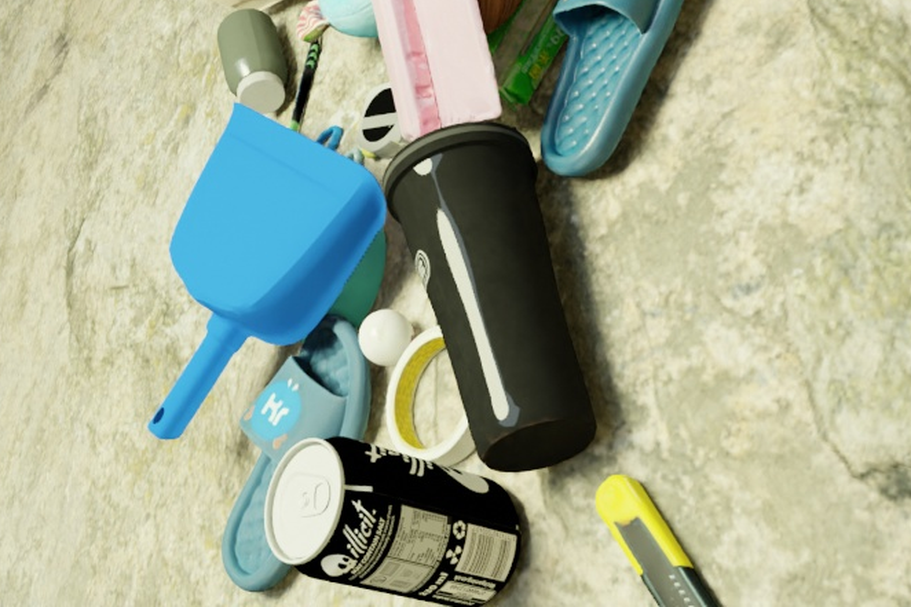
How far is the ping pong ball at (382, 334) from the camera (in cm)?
91.4
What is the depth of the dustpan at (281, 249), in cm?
99.8
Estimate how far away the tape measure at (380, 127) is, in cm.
103.4
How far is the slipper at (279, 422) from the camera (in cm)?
93.8
